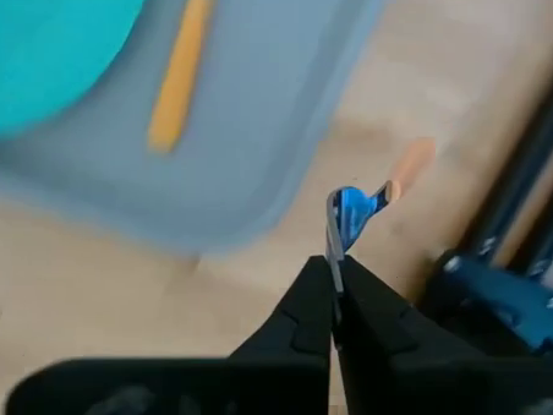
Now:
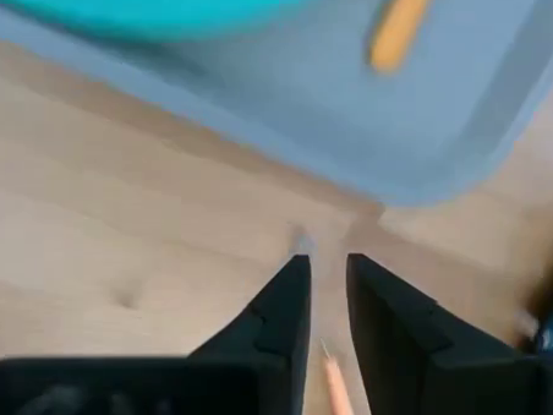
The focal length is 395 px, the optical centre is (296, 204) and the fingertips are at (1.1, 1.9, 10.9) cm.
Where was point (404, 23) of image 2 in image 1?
[171, 113]
